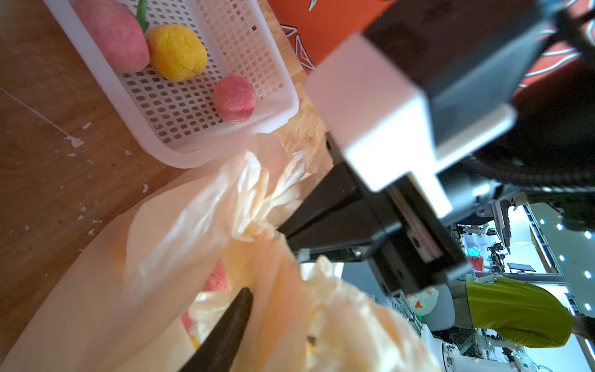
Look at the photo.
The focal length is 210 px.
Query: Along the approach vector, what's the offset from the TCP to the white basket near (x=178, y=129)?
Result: approx. 9.3 inches
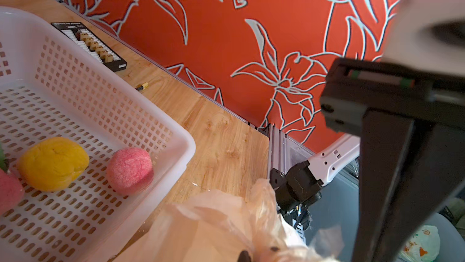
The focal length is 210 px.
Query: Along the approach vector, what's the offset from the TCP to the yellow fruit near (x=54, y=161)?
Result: approx. 6.5 inches
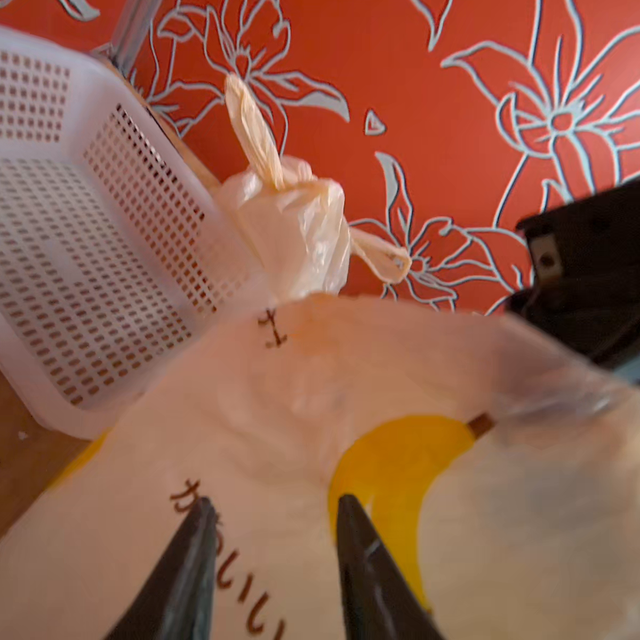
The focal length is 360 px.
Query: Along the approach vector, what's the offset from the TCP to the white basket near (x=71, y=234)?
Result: approx. 12.4 inches
